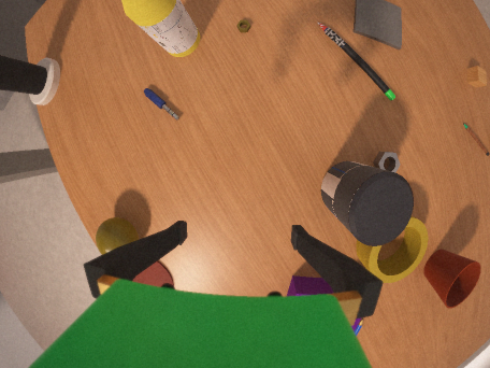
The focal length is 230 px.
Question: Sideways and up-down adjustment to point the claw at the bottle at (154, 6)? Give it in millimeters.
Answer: Left 80 millimeters; up 184 millimeters.

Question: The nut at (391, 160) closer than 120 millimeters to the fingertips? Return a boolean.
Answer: False

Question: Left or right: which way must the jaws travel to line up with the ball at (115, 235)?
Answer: Left.

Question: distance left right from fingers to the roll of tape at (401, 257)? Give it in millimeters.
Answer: Right 237 millimeters.

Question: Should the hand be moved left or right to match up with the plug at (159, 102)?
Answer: Left.

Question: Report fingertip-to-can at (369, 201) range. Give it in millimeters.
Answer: 119 millimeters.

